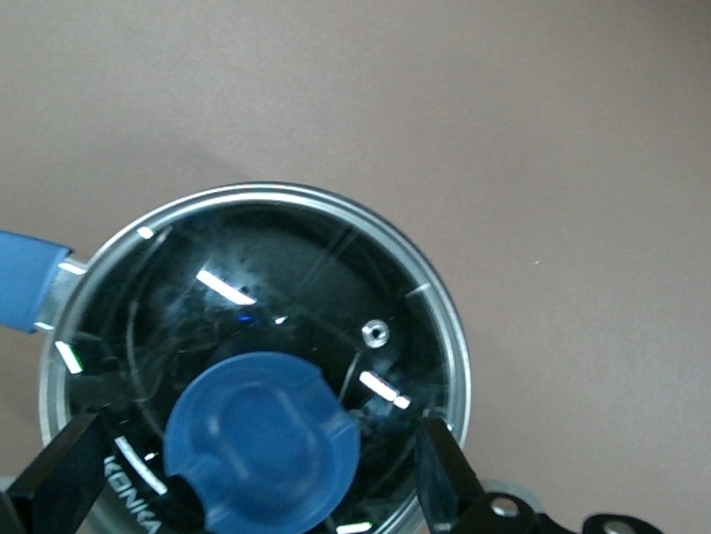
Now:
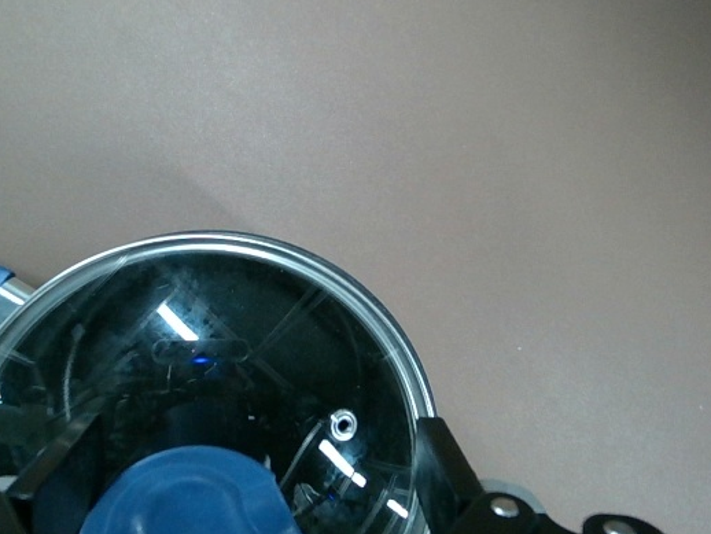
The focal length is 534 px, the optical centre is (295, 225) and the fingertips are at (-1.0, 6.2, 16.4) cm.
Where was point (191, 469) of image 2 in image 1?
[249, 373]
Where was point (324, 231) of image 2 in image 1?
[338, 180]
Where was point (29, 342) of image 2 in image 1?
[94, 306]
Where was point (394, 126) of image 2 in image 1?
[388, 75]
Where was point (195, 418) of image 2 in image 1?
[247, 345]
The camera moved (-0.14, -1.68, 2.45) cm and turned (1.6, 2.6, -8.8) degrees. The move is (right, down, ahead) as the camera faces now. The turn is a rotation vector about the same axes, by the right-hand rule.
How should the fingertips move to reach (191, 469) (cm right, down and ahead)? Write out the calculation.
In image 1: (249, 373)
Lens distortion: small
Without the rotation = (249, 373) rotated by (-1.6, -2.6, 8.8) degrees = (200, 379)
Shift in y = 379 - 469 = -90 px
Pixels from centre = 379 - 225 = 154 px
Depth = (focal length * move down - pixels from centre * move ahead) / shift = (534 * (-1.68) - 154 * 2.45) / (-90) = (-897.12 - 377.3) / (-90) = -1274.42 / (-90) = 14.2 cm
Right of the camera = (x - centre x) * depth / focal length = (191 - 295) * 14.2 / 534 = -2.8 cm
Down from the camera = (y - centre y) * depth / focal length = (469 - 225) * 14.2 / 534 = 6.5 cm
From the fingertips = (right, down, depth) - fingertips = (-2.8, 6.5, 14.2) - (-1.0, 6.2, 16.4) = (-1.8, 0.3, -2.2) cm
If I closed now, would that point be between the fingertips? yes
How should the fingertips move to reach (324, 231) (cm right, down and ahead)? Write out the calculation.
In image 1: (338, 180)
Lens distortion: small
Without the rotation = (338, 180) rotated by (-1.6, -2.6, 8.8) degrees = (319, 200)
Shift in y = 200 - 231 = -31 px
Pixels from centre = 200 - 225 = -25 px
Depth = (focal length * move down - pixels from centre * move ahead) / shift = (534 * (-1.68) - (-25) * 2.45) / (-31) = (-897.12 - (-61.25)) / (-31) = -835.87 / (-31) = 27.0 cm
Right of the camera = (x - centre x) * depth / focal length = (324 - 295) * 27.0 / 534 = 1.5 cm
Down from the camera = (y - centre y) * depth / focal length = (231 - 225) * 27.0 / 534 = 0.3 cm
From the fingertips = (right, down, depth) - fingertips = (1.5, 0.3, 27.0) - (-1.0, 6.2, 16.4) = (2.5, -5.9, 10.6) cm
If I closed now, would that point be between the fingertips? no
